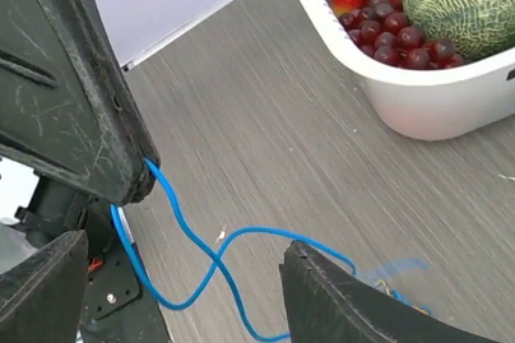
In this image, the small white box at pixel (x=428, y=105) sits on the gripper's right.
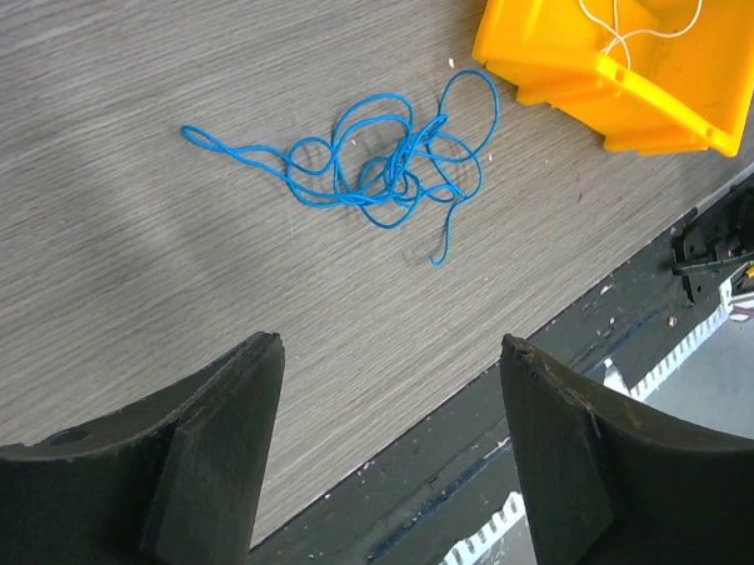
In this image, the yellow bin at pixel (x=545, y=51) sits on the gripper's right.
